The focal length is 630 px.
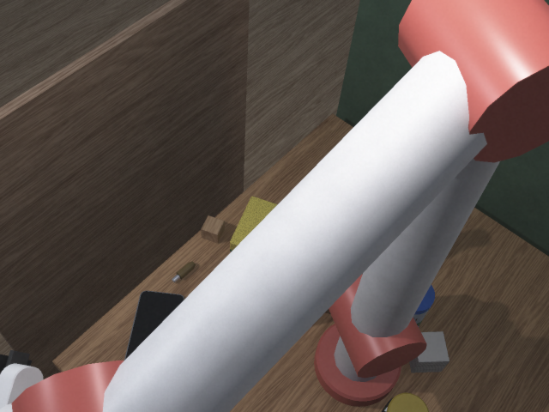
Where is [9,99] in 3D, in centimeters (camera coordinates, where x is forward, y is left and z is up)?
(235.4, 99.1, 39.5)

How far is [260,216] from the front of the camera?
1.12m

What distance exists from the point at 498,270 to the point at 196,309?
83.1 cm

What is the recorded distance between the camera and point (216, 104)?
4.660 feet

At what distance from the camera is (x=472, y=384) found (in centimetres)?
100.1

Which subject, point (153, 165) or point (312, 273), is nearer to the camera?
point (312, 273)

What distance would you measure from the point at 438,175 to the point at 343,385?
0.60 metres

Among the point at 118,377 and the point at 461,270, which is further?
the point at 461,270

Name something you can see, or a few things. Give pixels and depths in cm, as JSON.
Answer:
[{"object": "block", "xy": [432, 354], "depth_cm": 97.4}, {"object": "plug", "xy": [184, 271], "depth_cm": 106.8}]

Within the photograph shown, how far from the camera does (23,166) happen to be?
3.428ft

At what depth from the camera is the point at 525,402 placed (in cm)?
99.0

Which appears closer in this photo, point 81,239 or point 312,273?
point 312,273

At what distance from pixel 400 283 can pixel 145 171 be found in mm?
797

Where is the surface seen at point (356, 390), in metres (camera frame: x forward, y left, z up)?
(0.950, -0.123, -0.277)

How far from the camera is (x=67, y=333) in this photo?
4.934ft

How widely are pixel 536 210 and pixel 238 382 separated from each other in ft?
2.92

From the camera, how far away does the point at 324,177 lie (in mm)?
433

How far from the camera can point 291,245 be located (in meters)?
0.42
